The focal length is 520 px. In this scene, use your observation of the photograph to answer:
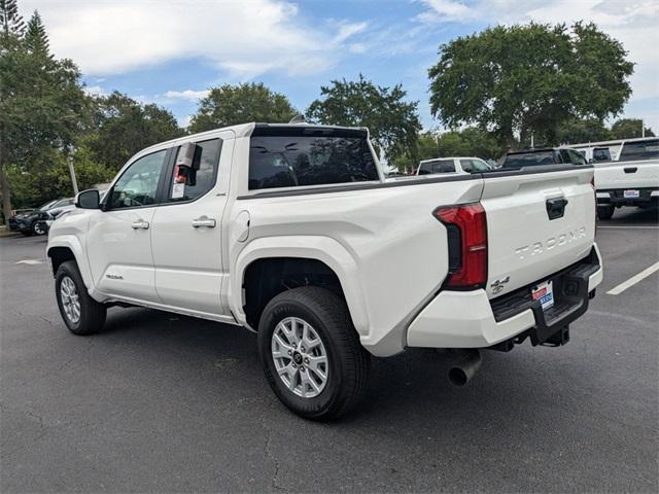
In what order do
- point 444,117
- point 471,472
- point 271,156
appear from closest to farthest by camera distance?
1. point 471,472
2. point 271,156
3. point 444,117

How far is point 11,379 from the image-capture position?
4.31 m

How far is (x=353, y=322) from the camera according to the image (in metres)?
2.91

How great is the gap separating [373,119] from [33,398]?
3278 centimetres

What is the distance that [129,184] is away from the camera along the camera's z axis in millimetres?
4777

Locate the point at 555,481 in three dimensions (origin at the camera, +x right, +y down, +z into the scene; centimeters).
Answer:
(112, 116, 256)

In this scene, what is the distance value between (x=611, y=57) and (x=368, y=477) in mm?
33820

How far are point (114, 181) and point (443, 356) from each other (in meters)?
3.59

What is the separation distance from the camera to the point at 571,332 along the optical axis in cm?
468

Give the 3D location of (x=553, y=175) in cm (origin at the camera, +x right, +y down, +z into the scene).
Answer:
(134, -43, 308)

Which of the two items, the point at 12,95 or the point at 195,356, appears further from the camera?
the point at 12,95

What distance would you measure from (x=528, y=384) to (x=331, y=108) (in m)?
33.6

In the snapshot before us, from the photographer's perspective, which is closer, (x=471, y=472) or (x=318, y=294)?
(x=471, y=472)

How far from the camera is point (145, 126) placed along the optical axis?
134 feet

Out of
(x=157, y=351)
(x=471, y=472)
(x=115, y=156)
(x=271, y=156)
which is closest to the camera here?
(x=471, y=472)

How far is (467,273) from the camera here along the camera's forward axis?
8.28 feet

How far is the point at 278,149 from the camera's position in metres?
4.00

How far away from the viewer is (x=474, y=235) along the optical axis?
251 cm

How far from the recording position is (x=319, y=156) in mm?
4254

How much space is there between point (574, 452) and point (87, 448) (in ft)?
9.18

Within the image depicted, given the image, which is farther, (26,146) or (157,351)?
(26,146)

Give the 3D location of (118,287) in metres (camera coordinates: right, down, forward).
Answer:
(-1.95, 0.38, 4.77)

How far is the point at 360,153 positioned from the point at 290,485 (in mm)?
2875
